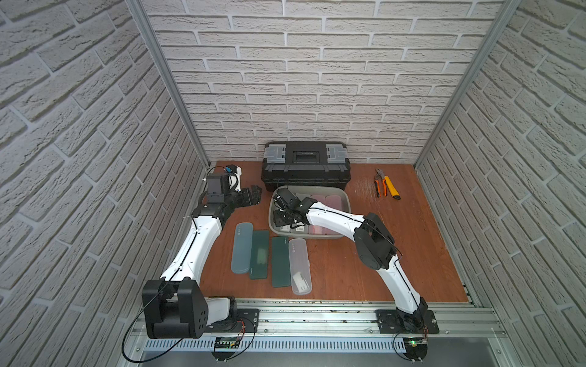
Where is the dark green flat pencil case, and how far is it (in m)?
(281, 266), 0.865 m
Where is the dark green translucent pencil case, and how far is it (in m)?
(258, 266), 0.863 m
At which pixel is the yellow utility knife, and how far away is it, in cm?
(395, 194), 109.1 cm
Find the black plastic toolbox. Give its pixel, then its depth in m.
(288, 163), 0.987 m
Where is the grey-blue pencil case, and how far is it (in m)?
(242, 249), 0.906 m
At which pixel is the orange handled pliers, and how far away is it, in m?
(381, 174), 1.185 m
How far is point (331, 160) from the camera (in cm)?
100.7
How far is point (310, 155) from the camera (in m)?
1.025
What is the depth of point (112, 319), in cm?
65.6
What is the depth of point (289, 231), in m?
0.950
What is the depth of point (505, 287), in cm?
73.5
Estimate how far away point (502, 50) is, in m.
0.748
